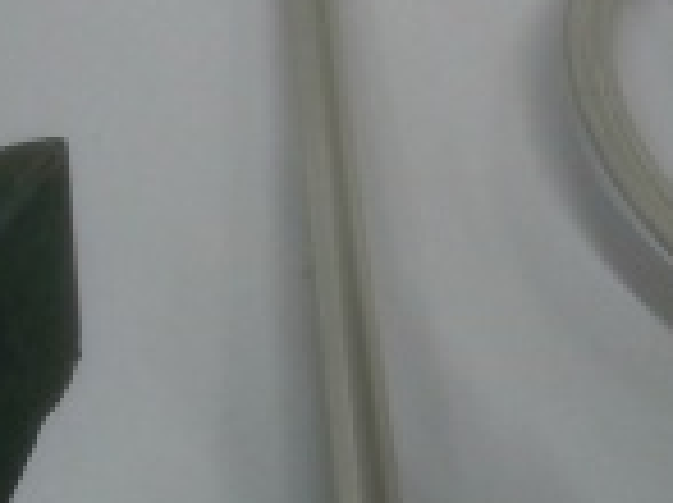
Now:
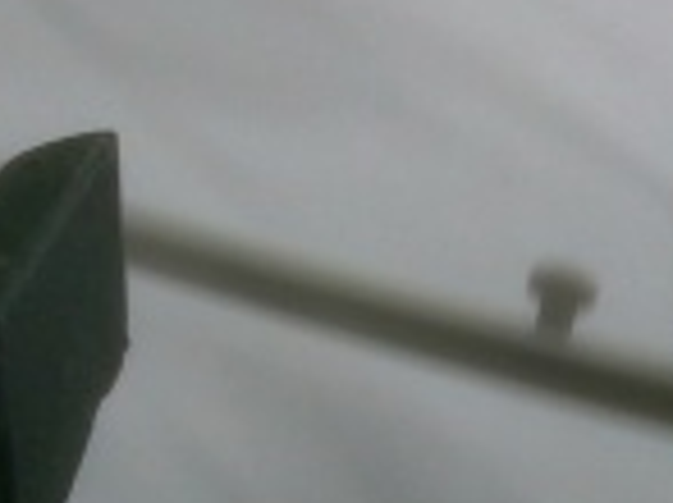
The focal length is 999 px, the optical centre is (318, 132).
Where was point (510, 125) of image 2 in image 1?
out of view
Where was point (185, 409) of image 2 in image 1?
[410, 147]
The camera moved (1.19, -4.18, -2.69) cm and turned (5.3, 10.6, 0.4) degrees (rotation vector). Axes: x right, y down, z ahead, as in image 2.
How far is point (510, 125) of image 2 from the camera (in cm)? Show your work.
Match in image 1: out of view, so can't triangulate
Depth by eye: about 29.9 cm
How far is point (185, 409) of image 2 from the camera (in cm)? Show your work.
Match in image 1: (410, 147)
Lens distortion: small
With the camera's turn undone = (410, 147) rotated by (-5.3, -10.6, -0.4) degrees = (225, 240)
Parallax in y = 240 - 409 = -169 px
Pixels from centre = 240 - 132 = 108 px
Depth = (focal length * move down - pixels from centre * move ahead) / parallax = (999 * (-4.18) - 108 * (-2.69)) / (-169) = (-4175.82 - (-290.52)) / (-169) = -3885.3 / (-169) = 23.0 cm
